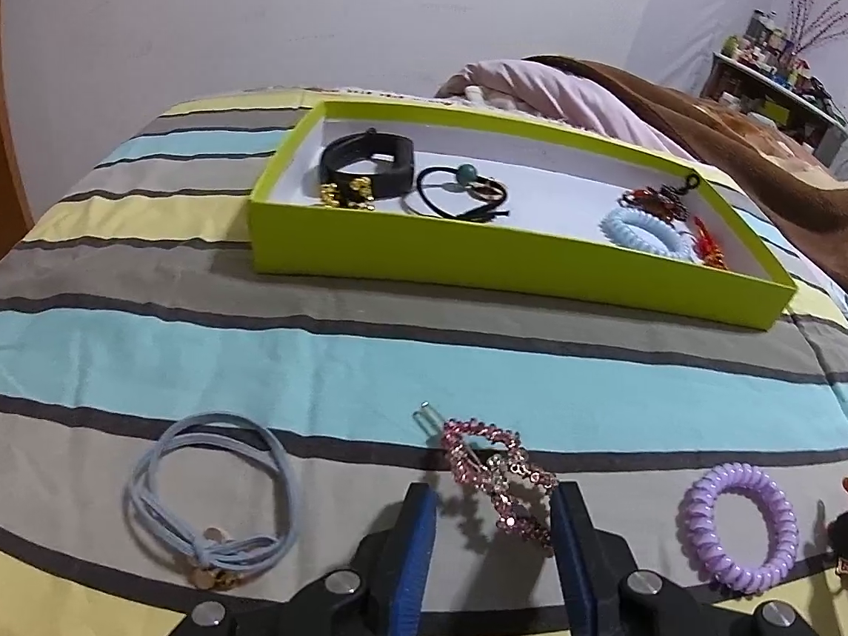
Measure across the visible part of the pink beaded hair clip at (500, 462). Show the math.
Actual size ≈ 2.0 cm
Edge pixels: (472, 487), (521, 444)
Apparent size = √((521 - 472)² + (487 - 444)²) = 65 px
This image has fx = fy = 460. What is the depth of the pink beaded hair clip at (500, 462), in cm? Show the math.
Depth = focal length · actual size / apparent size = 460 · 2.0 / 65 = 14.2 cm
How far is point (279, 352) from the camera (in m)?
0.149
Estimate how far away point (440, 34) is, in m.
1.052
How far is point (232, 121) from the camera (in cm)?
27.4
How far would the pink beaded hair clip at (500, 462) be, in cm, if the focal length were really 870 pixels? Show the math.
Depth = focal length · actual size / apparent size = 870 · 2.0 / 65 = 26.8 cm
